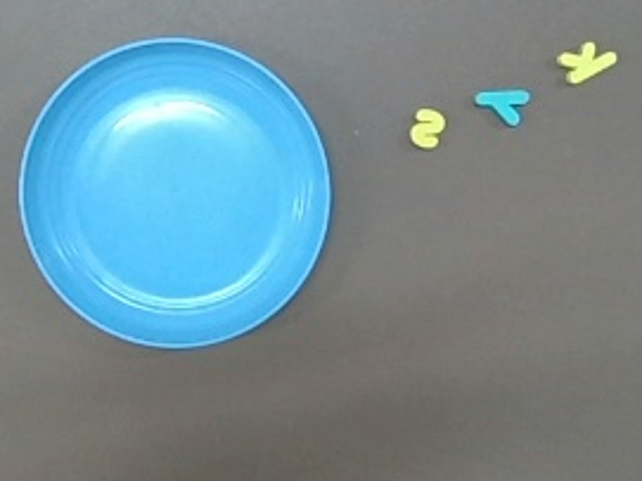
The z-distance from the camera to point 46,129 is 0.57 metres.
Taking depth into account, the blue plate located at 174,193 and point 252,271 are 0.07 metres apart.
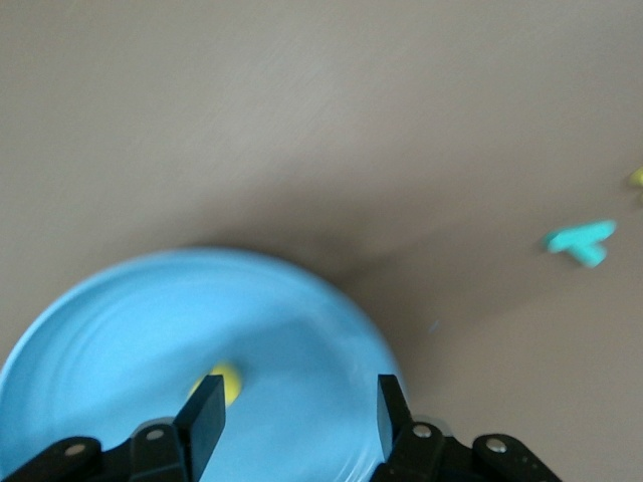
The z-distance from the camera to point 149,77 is 0.18 metres.
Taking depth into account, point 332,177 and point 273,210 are 0.03 metres apart.
